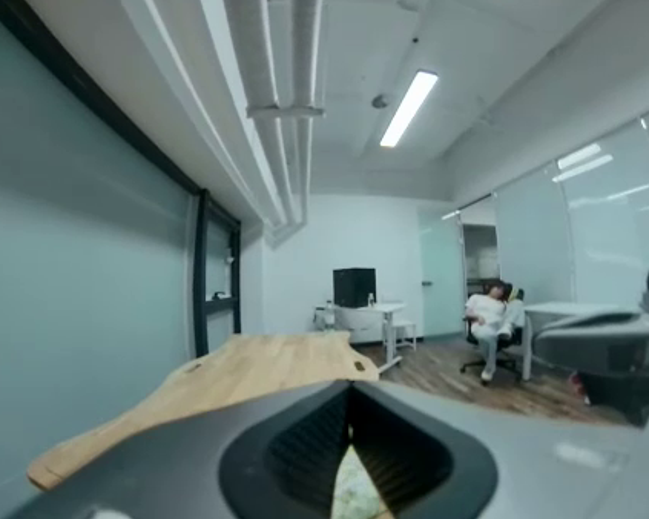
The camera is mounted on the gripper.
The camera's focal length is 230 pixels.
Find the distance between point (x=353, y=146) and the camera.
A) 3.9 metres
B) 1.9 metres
A)
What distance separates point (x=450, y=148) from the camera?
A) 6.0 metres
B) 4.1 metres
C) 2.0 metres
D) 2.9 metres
B)
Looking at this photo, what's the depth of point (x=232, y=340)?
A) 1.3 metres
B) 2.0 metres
A)
